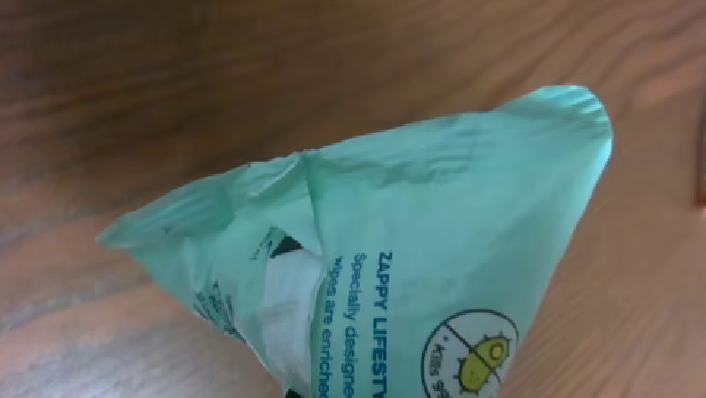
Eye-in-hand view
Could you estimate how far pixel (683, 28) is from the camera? Roughly 338 millimetres.
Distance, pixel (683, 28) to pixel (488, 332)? Roughly 381 millimetres.
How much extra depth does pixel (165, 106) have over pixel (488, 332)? Roughly 115 millimetres.
